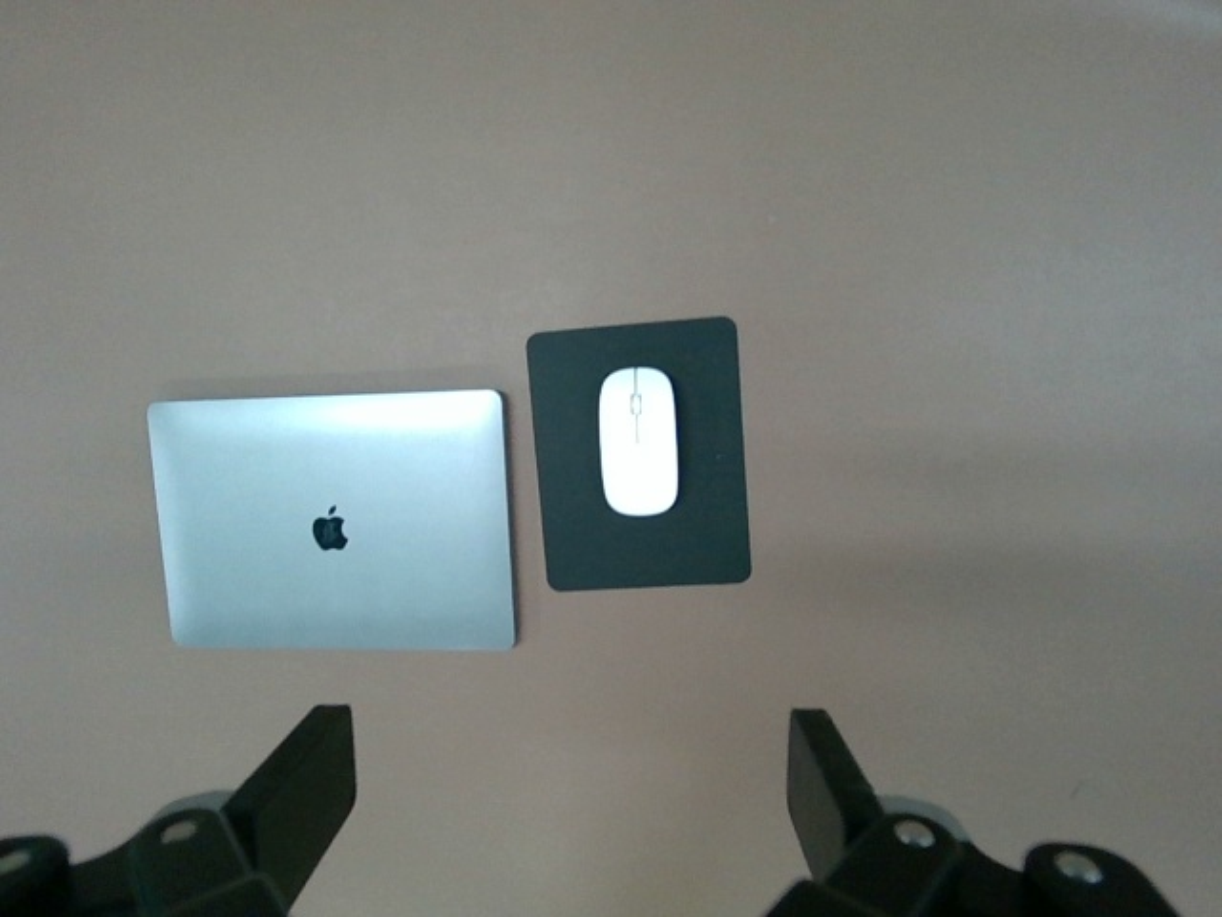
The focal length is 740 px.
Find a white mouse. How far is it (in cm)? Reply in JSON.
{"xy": [638, 440], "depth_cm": 56.5}
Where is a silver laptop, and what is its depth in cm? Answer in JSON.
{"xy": [329, 520], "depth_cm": 60.8}
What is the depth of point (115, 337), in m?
0.62
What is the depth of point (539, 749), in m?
0.62
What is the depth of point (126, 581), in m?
0.64
